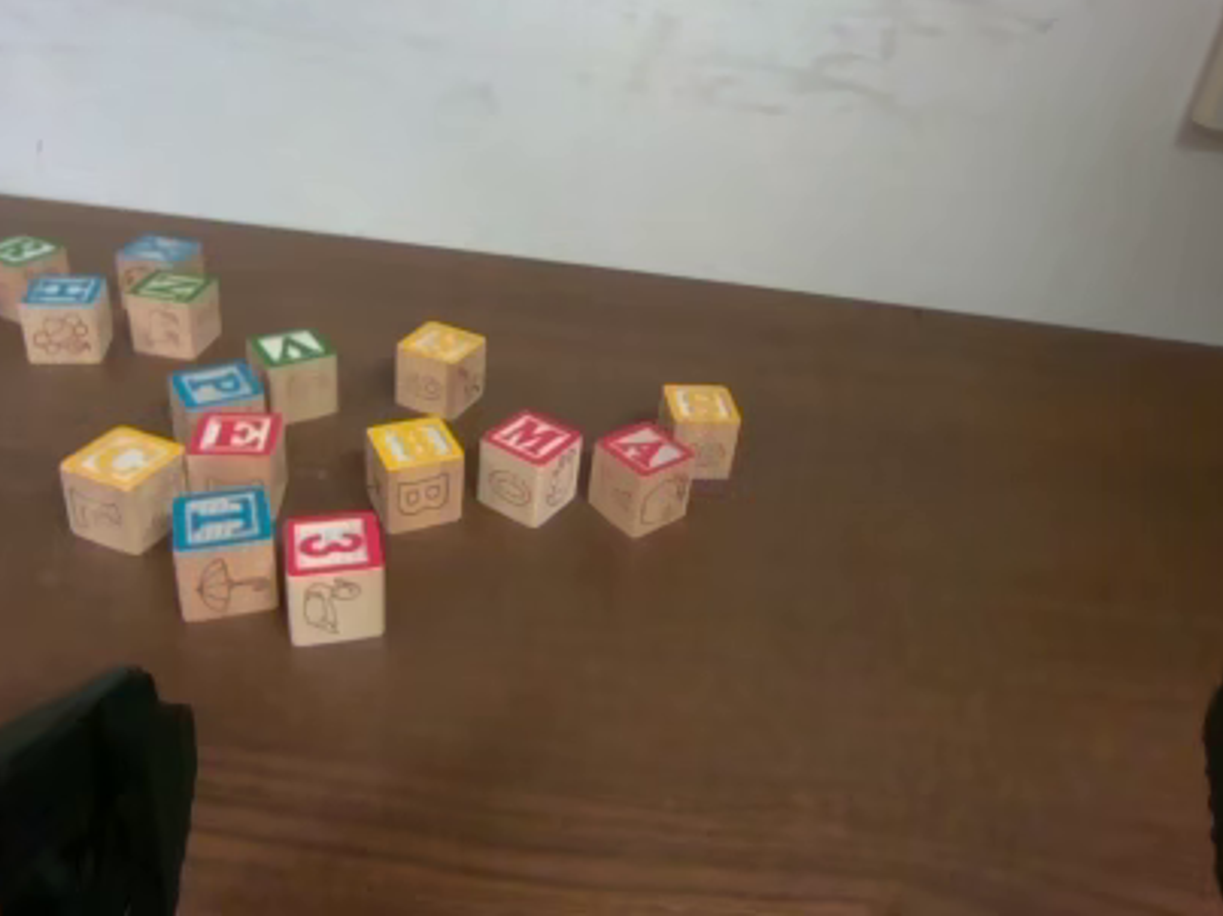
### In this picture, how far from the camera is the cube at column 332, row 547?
Roughly 323 millimetres.

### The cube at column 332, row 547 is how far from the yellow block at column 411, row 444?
Roughly 68 millimetres in a straight line.

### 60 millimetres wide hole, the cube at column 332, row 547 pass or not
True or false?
True

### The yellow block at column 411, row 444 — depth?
Roughly 382 millimetres.

